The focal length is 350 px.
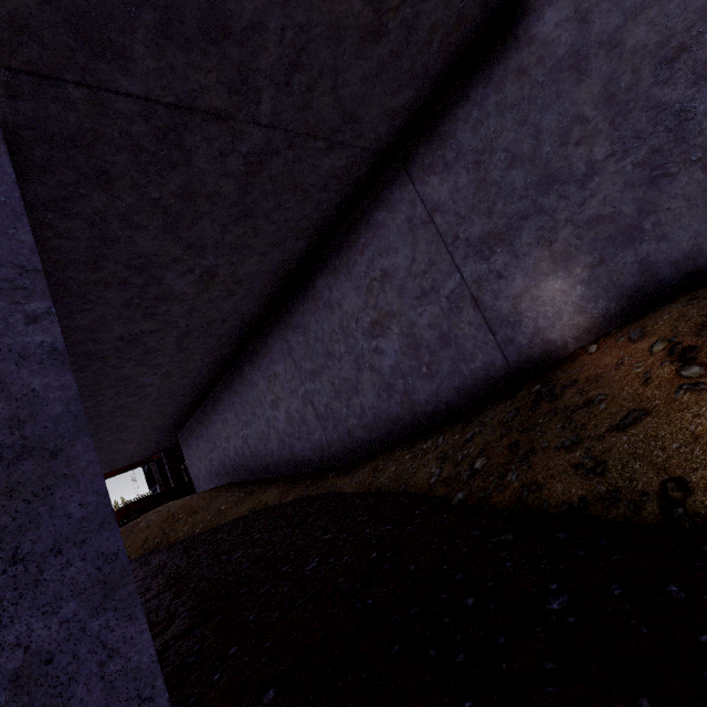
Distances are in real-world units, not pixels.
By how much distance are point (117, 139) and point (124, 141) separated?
0.15ft

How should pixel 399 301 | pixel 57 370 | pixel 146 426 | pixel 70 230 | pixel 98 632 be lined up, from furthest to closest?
pixel 146 426
pixel 399 301
pixel 70 230
pixel 57 370
pixel 98 632

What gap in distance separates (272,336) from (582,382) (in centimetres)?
601

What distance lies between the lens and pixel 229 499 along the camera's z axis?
8.98m

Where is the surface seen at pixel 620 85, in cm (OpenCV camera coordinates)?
(201, -202, 266)

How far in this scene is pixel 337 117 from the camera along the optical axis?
336cm

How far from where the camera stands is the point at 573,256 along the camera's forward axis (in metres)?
3.12

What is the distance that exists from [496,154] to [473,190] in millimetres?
370

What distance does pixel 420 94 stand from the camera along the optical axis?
351 centimetres

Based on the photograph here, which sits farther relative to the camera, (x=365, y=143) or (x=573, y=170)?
(x=365, y=143)

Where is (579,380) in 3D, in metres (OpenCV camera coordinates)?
(1.69, 0.20, 2.64)

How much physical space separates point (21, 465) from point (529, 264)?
379 cm

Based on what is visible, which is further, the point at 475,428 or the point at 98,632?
the point at 475,428

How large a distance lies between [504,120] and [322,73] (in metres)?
1.72

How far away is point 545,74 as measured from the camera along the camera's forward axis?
2.99 meters

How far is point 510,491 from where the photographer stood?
224 centimetres

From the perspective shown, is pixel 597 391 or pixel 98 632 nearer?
pixel 98 632

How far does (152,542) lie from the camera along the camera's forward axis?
891cm

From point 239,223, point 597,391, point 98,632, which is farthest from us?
point 239,223

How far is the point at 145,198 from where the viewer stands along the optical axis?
329cm

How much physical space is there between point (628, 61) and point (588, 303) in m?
1.78

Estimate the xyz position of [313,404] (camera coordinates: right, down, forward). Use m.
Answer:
(-0.78, 1.00, 6.87)

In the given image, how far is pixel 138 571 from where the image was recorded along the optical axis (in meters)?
6.27
